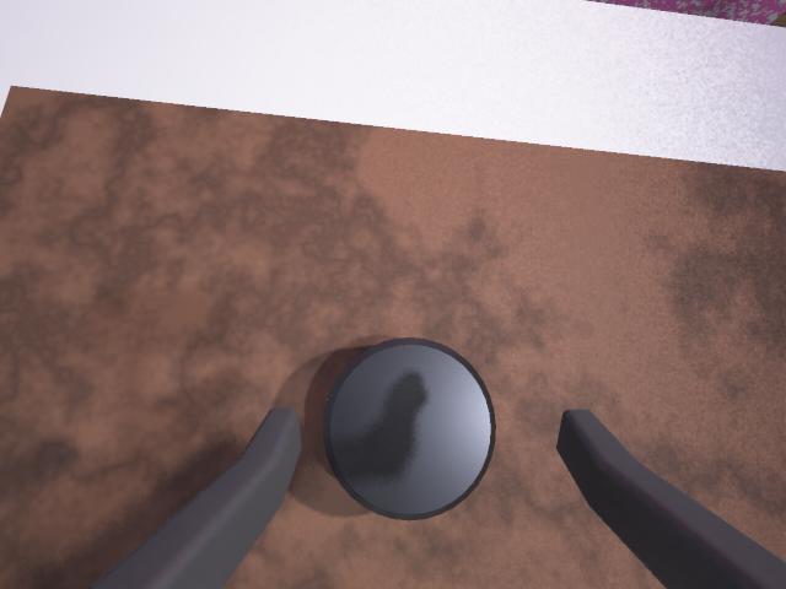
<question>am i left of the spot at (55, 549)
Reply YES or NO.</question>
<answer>NO</answer>
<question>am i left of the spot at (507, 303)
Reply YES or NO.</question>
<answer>YES</answer>
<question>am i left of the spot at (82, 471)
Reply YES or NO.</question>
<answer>NO</answer>
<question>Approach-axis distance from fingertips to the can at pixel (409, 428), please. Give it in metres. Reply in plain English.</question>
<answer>The gripper's remaining advance to be level with the can at pixel (409, 428) is 0.059 m.</answer>
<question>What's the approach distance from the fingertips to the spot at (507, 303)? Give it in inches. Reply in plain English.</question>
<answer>The approach depth from the fingertips to the spot at (507, 303) is about 5.1 in.</answer>
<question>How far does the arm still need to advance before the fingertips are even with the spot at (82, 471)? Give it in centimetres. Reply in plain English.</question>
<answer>The approach depth from the fingertips to the spot at (82, 471) is about 6.5 cm.</answer>
